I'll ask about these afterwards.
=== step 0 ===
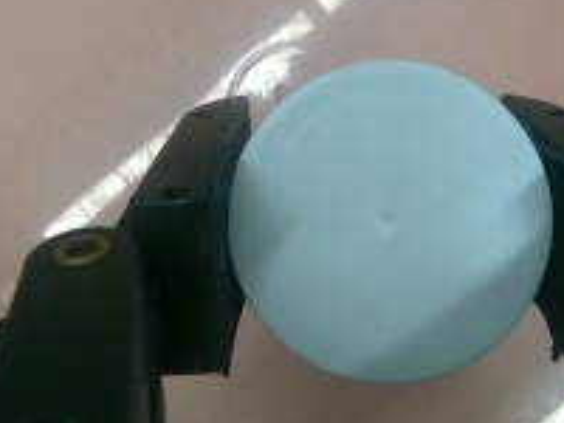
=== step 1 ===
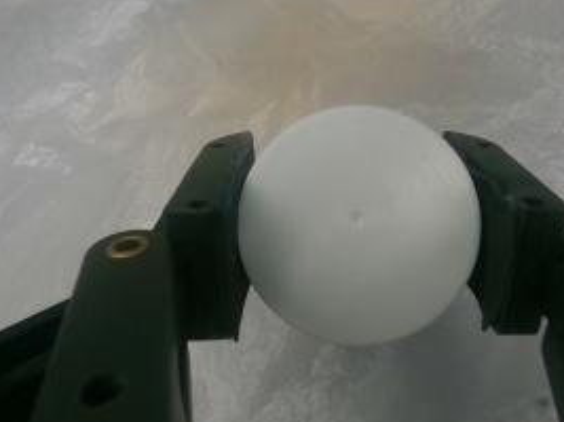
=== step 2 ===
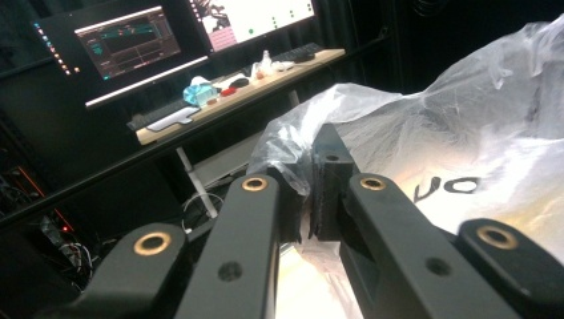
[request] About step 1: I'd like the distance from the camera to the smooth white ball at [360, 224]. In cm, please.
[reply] 8.7 cm
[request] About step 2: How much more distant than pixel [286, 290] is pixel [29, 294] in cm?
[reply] 70.7 cm
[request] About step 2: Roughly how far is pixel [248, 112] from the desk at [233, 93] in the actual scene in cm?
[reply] 22.3 cm
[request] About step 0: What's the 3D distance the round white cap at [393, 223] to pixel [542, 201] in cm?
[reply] 2.2 cm
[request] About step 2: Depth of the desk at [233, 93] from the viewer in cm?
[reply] 124.5 cm
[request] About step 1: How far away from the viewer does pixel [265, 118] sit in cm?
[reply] 17.1 cm
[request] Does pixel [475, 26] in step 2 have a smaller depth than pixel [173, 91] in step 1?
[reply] No
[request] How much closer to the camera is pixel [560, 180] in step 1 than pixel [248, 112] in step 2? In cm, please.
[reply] 94.7 cm
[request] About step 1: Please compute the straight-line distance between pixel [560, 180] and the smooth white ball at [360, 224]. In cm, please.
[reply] 7.5 cm
